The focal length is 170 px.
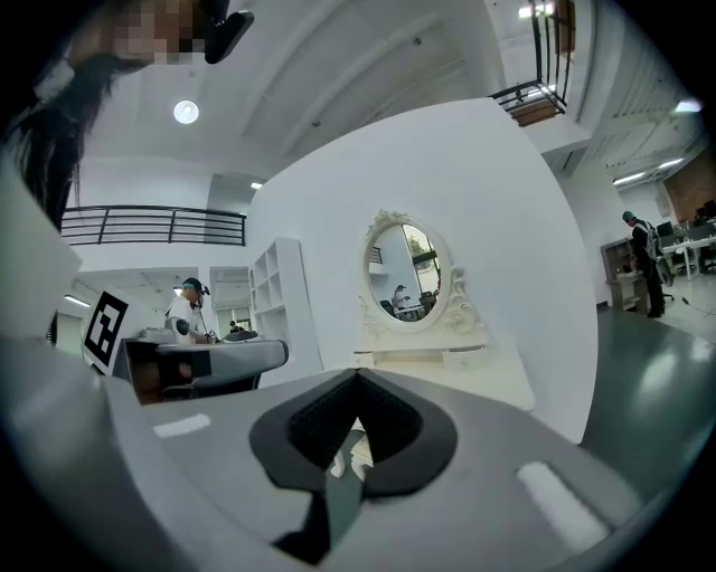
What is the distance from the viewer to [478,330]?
2.123 feet

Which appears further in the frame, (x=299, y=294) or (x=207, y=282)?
(x=207, y=282)

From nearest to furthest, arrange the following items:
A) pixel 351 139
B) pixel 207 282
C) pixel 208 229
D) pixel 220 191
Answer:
pixel 351 139, pixel 207 282, pixel 208 229, pixel 220 191

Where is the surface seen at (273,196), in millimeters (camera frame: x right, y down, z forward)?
(-1224, -1281, 2130)

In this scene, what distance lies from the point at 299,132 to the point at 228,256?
3291mm

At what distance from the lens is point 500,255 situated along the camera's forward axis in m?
0.595

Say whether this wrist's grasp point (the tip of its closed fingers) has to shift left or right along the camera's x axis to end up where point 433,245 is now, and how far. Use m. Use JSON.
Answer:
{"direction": "right", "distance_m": 0.374}

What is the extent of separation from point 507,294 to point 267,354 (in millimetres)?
848

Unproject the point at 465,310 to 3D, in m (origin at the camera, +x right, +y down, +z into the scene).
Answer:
(0.488, 0.117, 0.683)

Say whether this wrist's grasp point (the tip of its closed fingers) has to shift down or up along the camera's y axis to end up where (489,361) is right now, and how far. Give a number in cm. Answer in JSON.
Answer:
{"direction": "down", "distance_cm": 25.4}

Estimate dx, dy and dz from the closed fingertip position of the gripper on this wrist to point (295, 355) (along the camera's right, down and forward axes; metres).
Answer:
(-0.523, 0.558, 1.220)

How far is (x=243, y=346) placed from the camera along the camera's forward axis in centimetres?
11.0

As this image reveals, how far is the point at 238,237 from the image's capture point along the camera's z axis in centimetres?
319.3

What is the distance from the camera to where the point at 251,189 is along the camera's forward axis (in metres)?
3.882

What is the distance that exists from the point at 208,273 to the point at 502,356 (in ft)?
13.111

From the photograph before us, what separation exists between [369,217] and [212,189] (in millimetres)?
4857

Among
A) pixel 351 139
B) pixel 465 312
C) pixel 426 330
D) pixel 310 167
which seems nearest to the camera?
pixel 465 312

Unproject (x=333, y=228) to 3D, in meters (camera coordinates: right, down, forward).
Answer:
(-0.189, -0.437, 1.272)

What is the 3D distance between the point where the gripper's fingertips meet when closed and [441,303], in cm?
76.1

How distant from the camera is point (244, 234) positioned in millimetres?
3261

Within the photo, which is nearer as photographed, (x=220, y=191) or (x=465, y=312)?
(x=465, y=312)

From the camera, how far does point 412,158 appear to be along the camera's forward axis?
2.693 ft

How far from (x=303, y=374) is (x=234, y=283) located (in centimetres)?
357.7

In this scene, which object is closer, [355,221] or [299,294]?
[355,221]

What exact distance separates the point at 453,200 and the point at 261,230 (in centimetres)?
271.5

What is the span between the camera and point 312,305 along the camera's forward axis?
1503mm

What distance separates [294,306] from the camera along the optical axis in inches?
56.49
